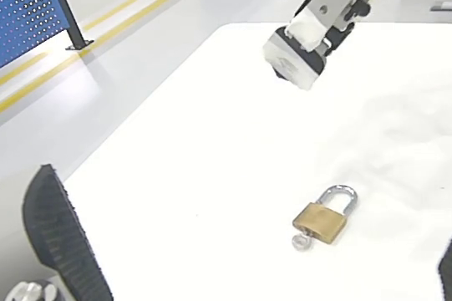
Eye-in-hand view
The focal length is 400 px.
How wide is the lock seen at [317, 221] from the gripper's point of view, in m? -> 0.044 metres
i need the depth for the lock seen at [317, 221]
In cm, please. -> 39.6 centimetres
